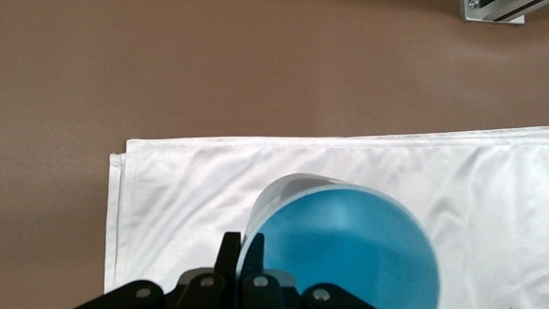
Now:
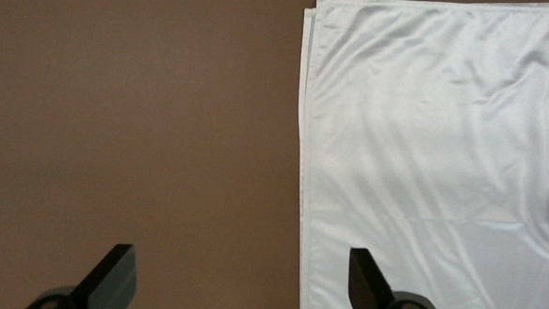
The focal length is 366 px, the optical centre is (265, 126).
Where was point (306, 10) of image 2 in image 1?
[111, 155]
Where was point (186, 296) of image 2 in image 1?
out of view
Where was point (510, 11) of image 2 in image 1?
[406, 145]
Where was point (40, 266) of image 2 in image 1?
out of view
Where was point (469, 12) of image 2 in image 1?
[352, 149]
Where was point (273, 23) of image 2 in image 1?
[60, 177]
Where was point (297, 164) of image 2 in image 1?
out of view
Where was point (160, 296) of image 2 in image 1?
out of view
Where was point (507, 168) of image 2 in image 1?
out of view
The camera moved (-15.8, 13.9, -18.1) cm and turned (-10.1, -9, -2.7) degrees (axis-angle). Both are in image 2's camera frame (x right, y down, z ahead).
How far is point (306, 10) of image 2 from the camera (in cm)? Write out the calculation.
Match in image 1: (111, 155)
Lens distortion: small
With the camera's turn undone = (111, 155) rotated by (10.1, 9, 2.7) degrees = (175, 85)
Shift in x = 175 - 306 = -131 px
Pixels from centre = 175 - 265 = -90 px
Depth = (focal length × move right - pixels from centre × move ahead) / shift = (366 × (-15.8) - (-90) × (-18.1)) / (-131) = (-5782.8 - 1629) / (-131) = -7411.8 / (-131) = 56.6 cm
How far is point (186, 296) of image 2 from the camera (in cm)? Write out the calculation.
Match in image 1: out of view, so can't triangulate
Depth ≈ 60.8 cm
